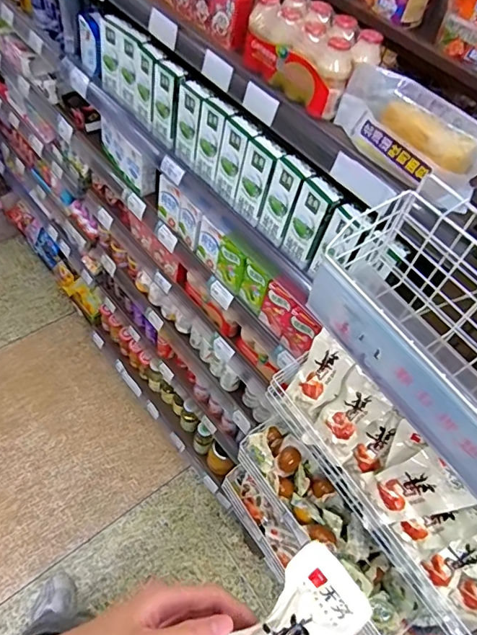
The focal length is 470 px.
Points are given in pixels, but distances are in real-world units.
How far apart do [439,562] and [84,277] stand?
1.437 m

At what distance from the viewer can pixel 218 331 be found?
1.068 m

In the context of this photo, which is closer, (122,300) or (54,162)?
(54,162)

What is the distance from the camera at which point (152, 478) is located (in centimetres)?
157.5

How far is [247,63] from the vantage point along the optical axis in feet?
2.289

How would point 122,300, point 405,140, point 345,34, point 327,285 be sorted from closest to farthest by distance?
point 327,285
point 405,140
point 345,34
point 122,300

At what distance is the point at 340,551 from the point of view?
2.499ft

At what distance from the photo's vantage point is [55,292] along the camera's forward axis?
1.927m

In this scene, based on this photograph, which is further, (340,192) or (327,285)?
(340,192)

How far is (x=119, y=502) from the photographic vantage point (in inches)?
59.62

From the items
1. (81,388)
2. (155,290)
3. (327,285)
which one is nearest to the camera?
(327,285)

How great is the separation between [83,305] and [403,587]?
1387 mm

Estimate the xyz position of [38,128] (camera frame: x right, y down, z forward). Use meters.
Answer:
(-0.582, -0.547, 1.384)

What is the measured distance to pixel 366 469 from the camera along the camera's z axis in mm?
628

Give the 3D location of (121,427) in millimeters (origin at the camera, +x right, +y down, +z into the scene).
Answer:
(-423, 399, 1671)

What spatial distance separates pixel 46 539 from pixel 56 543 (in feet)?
0.114

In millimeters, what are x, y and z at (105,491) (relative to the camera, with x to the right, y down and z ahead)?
(-442, 579, 1528)

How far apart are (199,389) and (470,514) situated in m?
0.892

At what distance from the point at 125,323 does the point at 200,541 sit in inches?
29.80

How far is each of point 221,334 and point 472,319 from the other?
25.37 inches

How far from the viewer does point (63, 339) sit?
1.813m

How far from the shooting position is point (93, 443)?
63.49 inches

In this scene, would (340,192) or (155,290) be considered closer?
(340,192)
